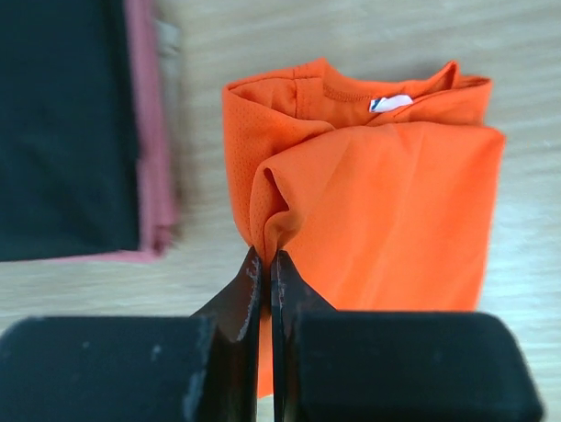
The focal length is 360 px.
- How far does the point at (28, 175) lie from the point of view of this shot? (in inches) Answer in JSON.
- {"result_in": 11.3}
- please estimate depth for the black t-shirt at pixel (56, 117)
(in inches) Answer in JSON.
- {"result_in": 10.9}
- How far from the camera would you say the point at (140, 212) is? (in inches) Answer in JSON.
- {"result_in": 10.9}
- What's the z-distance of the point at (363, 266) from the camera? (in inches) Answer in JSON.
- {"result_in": 9.4}
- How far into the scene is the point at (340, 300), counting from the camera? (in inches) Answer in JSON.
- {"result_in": 9.2}
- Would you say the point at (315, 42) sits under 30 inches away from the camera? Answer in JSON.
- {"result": true}
